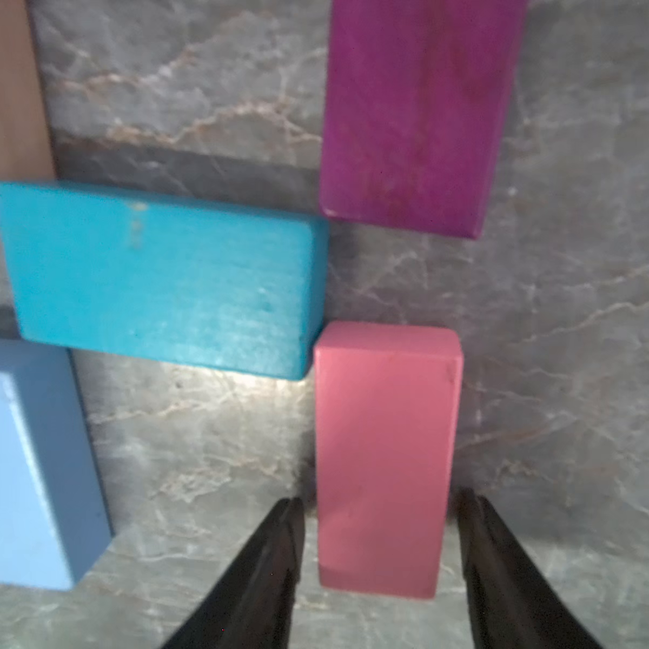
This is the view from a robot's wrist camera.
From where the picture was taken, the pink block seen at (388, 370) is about 72 millimeters away.
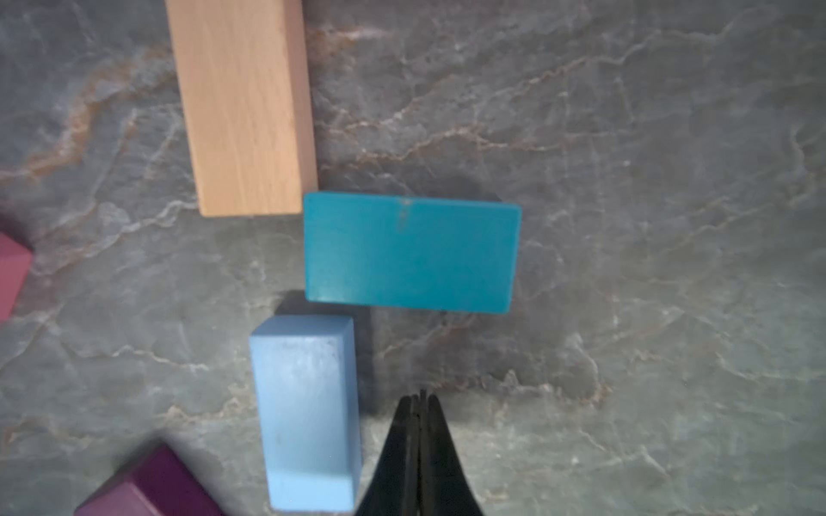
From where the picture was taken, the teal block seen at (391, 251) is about 82 millimeters away.
